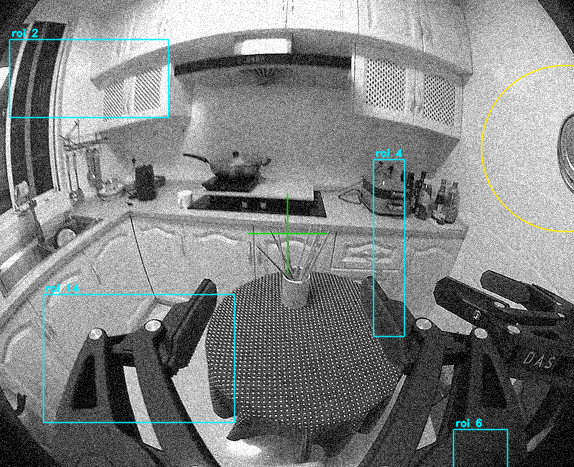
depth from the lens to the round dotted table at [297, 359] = 0.466 m
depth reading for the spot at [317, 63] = 0.800 m
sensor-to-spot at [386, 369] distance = 0.421 m
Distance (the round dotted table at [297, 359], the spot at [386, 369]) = 0.227 m
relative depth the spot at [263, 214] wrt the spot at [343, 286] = 0.352 m
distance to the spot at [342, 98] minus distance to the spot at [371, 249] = 0.215 m
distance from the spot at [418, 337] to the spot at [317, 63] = 1.050 m
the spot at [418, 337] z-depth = 0.071 m
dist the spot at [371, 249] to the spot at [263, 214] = 0.571 m
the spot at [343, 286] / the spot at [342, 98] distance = 1.185 m
